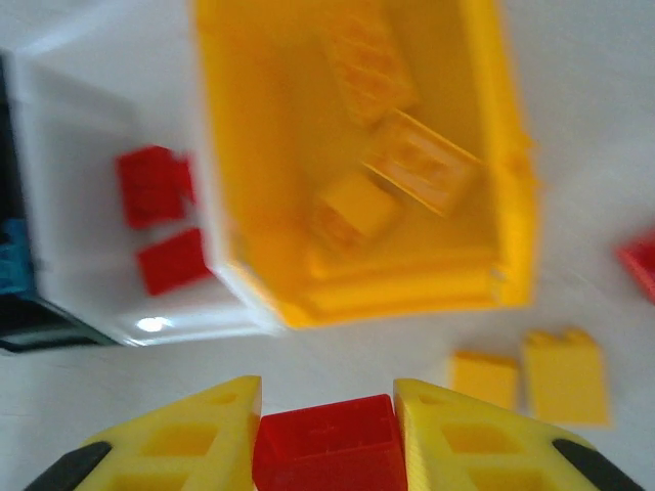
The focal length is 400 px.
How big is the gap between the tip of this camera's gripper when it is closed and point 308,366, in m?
0.16

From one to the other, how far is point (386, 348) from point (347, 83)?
0.486ft

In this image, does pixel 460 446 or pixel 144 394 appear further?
pixel 144 394

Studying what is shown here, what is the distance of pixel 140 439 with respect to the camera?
6.4cm

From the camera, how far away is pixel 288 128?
0.780 feet

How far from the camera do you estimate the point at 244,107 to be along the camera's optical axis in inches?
7.54

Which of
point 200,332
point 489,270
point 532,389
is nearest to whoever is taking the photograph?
point 489,270

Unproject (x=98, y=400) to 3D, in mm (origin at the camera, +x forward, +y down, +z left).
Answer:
(316, 122, 177)

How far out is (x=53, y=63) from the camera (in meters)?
0.23

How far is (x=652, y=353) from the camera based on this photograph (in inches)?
7.42

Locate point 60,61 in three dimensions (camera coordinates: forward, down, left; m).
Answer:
(0.225, -0.105, 0.148)

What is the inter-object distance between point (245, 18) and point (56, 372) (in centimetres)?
31.3

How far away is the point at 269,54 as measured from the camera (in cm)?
22.8

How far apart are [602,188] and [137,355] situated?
1.031ft

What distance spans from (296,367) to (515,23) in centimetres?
22.9

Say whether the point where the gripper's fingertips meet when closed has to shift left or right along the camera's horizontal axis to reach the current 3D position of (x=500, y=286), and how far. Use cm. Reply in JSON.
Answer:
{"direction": "right", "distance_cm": 7.4}

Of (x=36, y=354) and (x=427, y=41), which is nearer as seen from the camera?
(x=427, y=41)

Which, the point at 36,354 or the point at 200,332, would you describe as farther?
the point at 36,354

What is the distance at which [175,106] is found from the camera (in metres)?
0.27

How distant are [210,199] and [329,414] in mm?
114

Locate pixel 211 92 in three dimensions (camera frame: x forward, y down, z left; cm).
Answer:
(17.5, -6.8, 4.9)

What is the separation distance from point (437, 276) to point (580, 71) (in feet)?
0.41

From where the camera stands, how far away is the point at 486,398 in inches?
7.90

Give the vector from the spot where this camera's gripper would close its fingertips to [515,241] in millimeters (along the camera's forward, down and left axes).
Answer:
(59, -37, -71)

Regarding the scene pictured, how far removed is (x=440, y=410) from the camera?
0.07 meters

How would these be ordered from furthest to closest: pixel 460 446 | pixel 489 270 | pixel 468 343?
1. pixel 468 343
2. pixel 489 270
3. pixel 460 446

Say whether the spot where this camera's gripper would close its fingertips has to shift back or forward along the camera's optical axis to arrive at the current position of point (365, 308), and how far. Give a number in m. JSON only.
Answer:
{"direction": "forward", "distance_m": 0.105}
